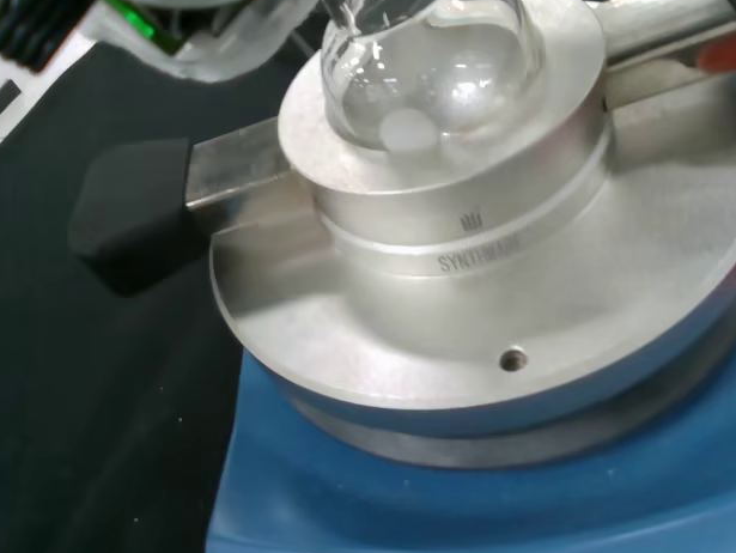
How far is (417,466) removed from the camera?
0.565ft

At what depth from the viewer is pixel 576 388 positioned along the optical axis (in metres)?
0.143

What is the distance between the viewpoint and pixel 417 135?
0.508ft

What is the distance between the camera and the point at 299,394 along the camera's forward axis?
0.171 m

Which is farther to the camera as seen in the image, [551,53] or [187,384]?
[187,384]

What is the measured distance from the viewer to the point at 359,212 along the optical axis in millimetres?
160

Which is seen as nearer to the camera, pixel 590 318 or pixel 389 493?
pixel 590 318

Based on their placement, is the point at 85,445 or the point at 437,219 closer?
the point at 437,219

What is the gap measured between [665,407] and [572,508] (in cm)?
3.0

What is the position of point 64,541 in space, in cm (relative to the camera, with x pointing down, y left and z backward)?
(9.9, 11.3, -27.5)

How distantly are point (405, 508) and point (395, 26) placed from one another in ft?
0.356

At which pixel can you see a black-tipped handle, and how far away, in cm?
(135, 212), 18.0 cm

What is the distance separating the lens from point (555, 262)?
6.24 inches

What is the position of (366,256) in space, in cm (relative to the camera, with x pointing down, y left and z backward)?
(-0.5, 0.0, -17.2)

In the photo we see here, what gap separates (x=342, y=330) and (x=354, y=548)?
0.159ft

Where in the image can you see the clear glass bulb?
[427, 64]

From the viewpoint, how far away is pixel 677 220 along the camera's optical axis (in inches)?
6.15

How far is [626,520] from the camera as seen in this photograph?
0.151m

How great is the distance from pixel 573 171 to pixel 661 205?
2.1 cm
